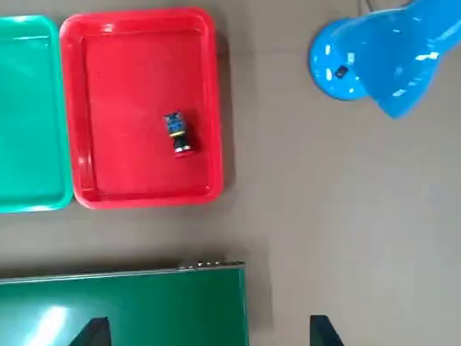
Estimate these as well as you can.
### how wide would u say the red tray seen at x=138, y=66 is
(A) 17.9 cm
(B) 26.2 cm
(B)

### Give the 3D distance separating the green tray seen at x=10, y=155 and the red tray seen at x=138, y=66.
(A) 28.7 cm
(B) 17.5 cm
(A)

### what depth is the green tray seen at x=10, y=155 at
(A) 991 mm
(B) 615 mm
(B)

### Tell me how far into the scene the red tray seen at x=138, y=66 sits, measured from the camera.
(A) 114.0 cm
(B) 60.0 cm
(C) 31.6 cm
(B)

